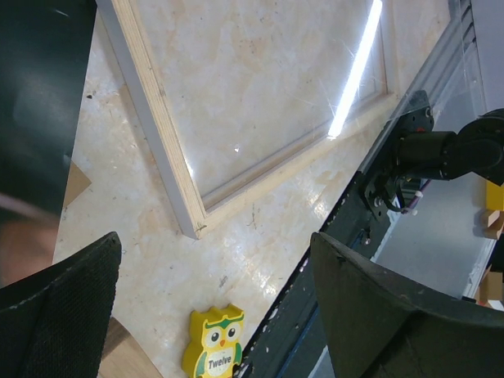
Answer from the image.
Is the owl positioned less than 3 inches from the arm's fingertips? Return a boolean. false
